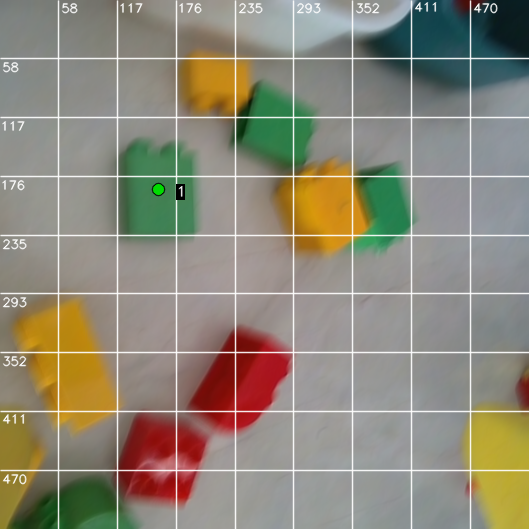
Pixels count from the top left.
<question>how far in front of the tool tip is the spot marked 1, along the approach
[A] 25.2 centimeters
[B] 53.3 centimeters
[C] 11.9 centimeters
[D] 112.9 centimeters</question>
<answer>C</answer>
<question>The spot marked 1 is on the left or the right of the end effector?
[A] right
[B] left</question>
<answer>B</answer>
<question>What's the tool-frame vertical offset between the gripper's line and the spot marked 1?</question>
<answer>1.8 centimeters up</answer>
